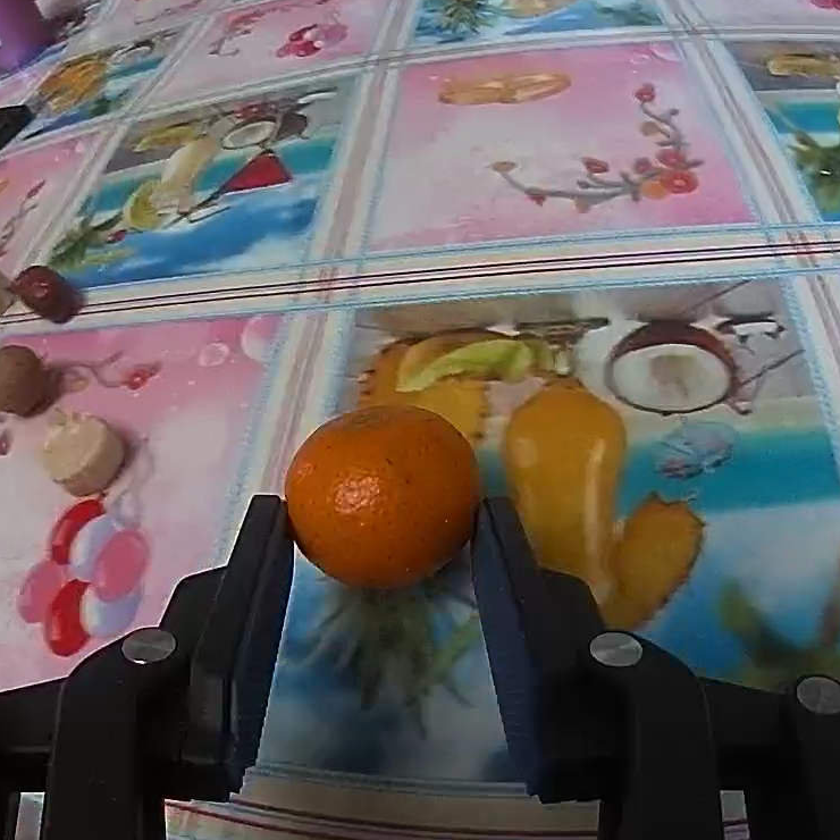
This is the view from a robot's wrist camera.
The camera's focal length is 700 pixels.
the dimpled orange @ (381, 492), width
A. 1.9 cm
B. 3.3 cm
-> B.
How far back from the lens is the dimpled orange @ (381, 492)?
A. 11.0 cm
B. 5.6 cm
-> A.
